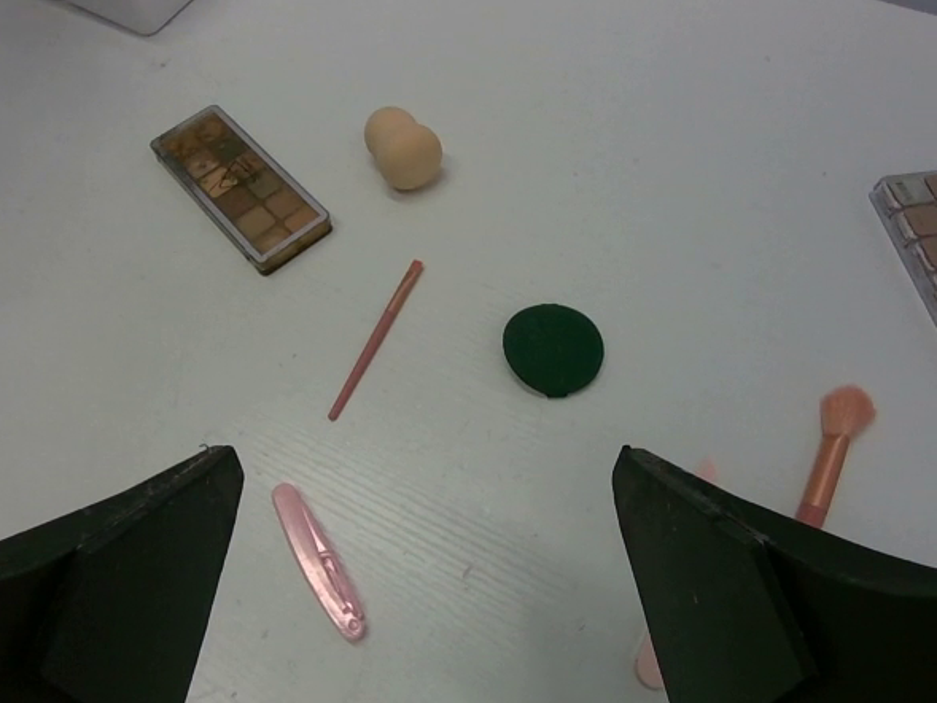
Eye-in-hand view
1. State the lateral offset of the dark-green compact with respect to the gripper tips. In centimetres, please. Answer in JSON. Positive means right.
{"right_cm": 6.6}
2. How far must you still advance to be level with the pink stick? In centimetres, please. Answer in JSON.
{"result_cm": 4.0}
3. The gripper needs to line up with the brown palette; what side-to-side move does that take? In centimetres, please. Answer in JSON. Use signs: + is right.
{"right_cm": -11.2}
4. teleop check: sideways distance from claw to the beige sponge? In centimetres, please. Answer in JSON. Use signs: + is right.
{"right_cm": -1.3}
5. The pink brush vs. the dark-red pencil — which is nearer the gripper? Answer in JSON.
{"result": "dark-red pencil"}
